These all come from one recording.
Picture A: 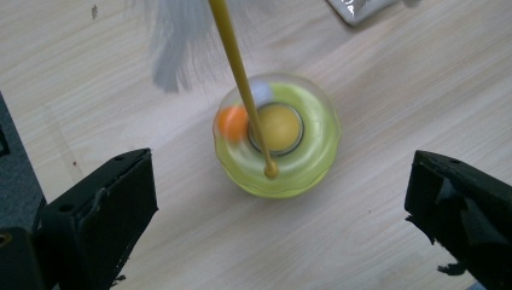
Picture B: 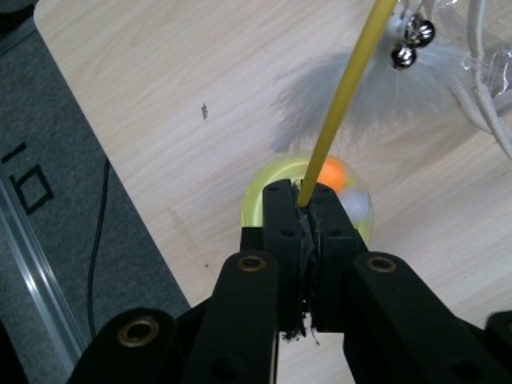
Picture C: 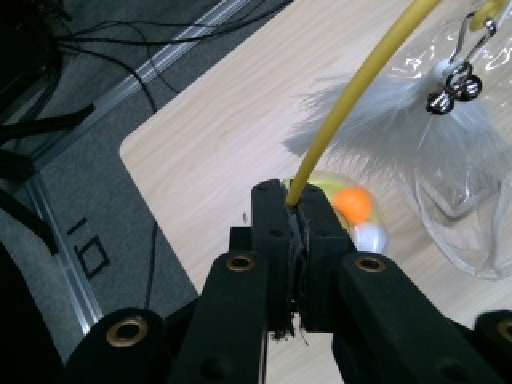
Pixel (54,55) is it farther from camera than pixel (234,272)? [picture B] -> yes
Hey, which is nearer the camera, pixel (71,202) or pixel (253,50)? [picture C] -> pixel (253,50)
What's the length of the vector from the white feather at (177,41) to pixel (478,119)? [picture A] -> approximately 28.5 centimetres
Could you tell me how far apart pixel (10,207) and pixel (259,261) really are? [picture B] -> approximately 131.1 centimetres
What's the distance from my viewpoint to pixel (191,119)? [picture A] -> approximately 23.7 centimetres
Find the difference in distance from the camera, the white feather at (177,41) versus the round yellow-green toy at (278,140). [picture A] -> approximately 8.3 centimetres
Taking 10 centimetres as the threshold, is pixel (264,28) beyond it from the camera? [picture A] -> yes
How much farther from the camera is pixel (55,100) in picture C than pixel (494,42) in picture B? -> 115.3 centimetres
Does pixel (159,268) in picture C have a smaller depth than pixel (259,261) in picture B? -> no
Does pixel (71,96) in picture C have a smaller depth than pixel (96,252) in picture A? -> no
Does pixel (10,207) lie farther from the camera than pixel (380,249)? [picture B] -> yes
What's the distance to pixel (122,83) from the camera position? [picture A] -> approximately 24.6 centimetres
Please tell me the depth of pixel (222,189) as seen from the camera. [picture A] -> approximately 22.5 centimetres
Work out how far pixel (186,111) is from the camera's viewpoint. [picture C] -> approximately 53.0 centimetres
